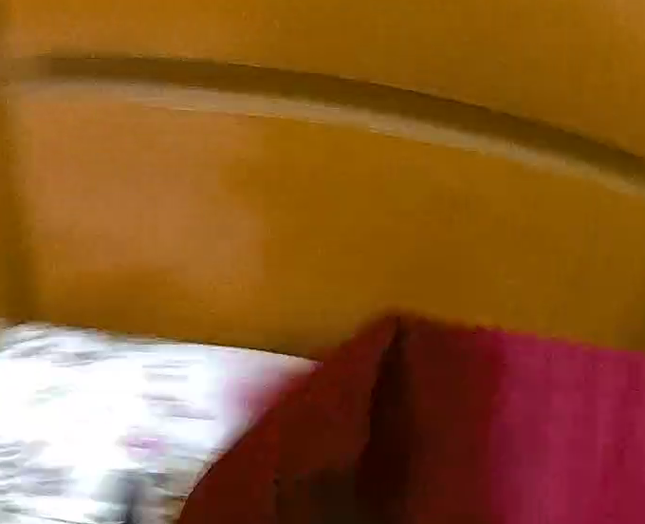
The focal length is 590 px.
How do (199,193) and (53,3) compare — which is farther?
(199,193)

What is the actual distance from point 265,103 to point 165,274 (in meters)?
0.11

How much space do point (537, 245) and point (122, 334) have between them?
0.24 meters

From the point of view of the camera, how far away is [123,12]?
22.3cm

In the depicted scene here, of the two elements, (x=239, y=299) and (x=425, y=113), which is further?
(x=239, y=299)

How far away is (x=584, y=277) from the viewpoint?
0.31m

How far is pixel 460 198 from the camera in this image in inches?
11.14

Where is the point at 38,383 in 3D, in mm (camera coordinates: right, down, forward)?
(-140, 58, 260)

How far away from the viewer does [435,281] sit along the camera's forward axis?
31.5 centimetres

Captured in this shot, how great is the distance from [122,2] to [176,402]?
0.609 ft

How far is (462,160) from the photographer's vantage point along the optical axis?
27.1cm

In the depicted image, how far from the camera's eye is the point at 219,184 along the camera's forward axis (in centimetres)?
27.8

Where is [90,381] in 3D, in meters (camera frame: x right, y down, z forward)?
(-0.114, 0.058, 0.268)

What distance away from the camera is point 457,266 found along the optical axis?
308 mm

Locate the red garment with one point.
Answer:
(565, 468)

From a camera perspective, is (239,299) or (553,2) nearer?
(553,2)

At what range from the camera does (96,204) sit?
0.920 ft

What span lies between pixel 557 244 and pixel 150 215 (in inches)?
8.40
